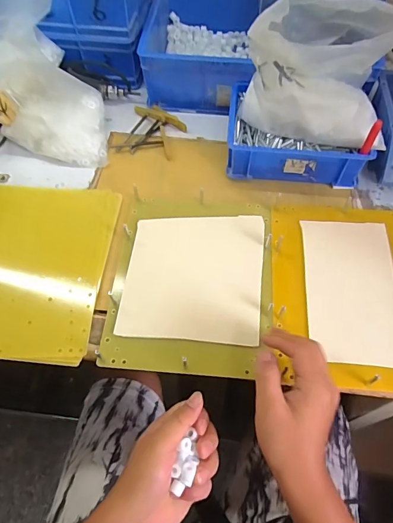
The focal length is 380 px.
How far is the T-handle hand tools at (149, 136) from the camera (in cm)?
60.0
